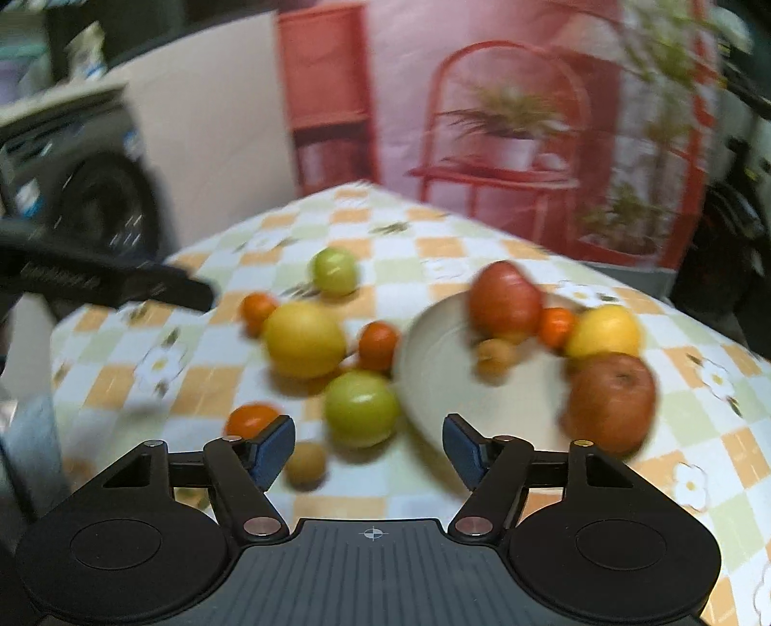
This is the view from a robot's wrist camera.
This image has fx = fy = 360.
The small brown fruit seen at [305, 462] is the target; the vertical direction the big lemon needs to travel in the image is down.
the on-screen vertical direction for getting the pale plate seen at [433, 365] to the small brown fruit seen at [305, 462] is down
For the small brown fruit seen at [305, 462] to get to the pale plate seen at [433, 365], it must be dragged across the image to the right.
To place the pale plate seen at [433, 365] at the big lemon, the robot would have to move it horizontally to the left in the image.
